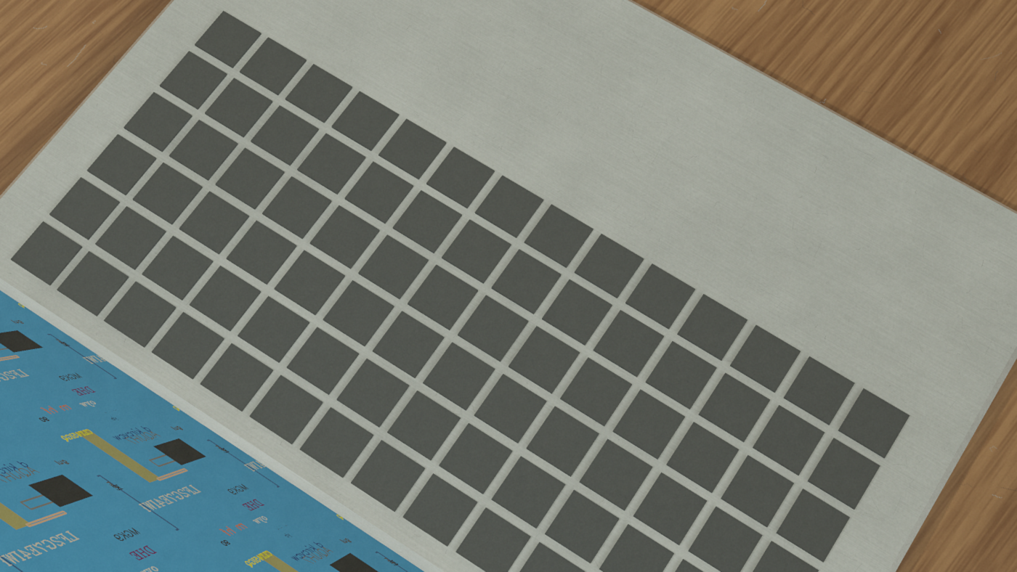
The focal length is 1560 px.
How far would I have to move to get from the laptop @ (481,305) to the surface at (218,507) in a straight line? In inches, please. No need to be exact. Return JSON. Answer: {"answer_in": 4}
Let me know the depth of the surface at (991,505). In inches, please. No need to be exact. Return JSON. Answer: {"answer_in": 19}
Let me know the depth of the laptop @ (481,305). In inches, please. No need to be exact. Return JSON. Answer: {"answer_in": 19}
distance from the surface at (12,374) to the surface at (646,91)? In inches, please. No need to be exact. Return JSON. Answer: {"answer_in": 9}
